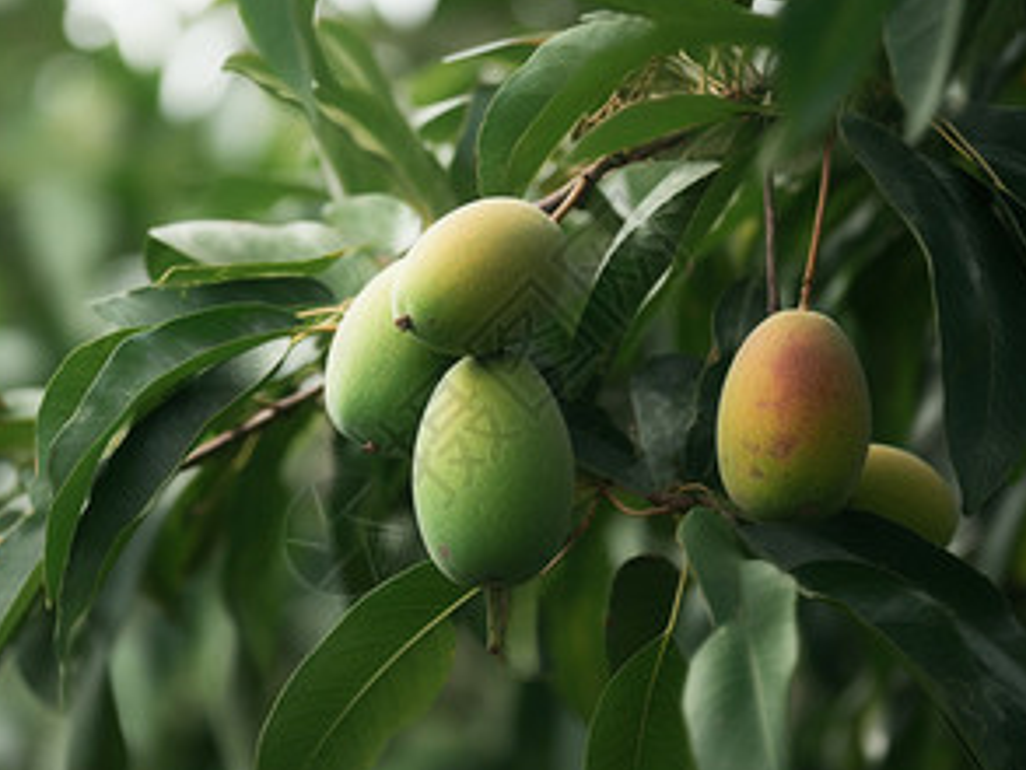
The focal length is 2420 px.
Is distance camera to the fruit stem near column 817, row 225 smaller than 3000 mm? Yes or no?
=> yes
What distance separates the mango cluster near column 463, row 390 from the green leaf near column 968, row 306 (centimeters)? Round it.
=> About 22 cm, straight-line.
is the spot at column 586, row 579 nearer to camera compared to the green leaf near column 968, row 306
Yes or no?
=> no
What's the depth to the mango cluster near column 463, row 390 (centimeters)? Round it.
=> The camera is 103 cm from the mango cluster near column 463, row 390.
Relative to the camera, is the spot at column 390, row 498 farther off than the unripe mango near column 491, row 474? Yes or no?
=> yes
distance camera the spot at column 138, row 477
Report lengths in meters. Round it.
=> Roughly 1.12 m from the viewpoint.
